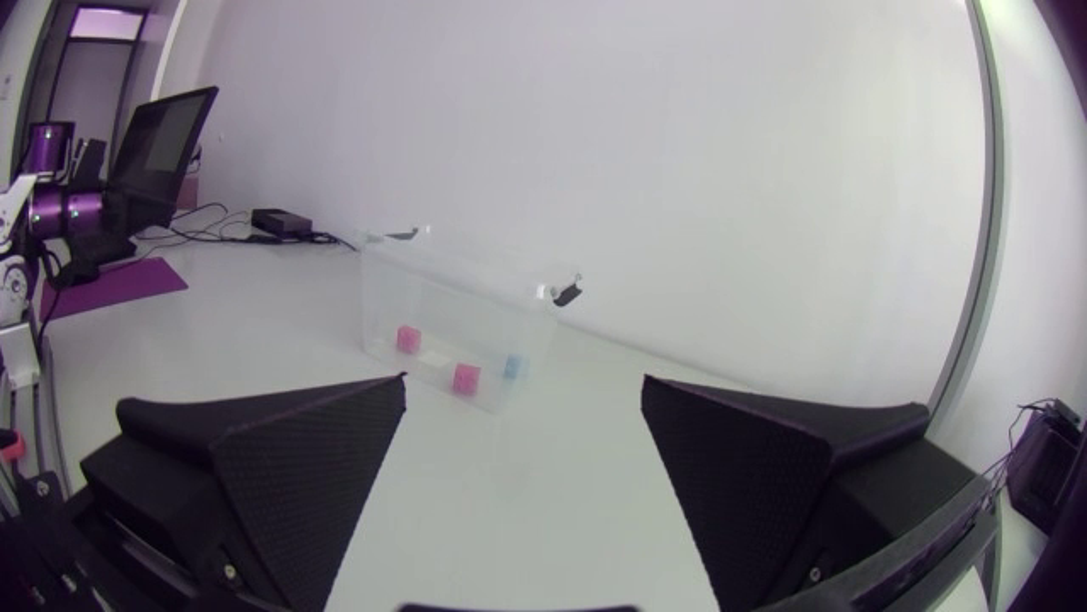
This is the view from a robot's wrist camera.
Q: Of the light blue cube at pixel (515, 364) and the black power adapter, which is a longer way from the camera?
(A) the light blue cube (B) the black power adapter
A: (B) the black power adapter
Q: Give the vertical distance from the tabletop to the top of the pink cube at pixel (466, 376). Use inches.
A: 2 inches
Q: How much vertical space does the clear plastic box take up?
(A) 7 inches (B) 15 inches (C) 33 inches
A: (A) 7 inches
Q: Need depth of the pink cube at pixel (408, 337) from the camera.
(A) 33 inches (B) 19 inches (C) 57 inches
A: (B) 19 inches
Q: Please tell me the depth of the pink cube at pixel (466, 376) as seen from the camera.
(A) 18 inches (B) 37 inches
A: (A) 18 inches
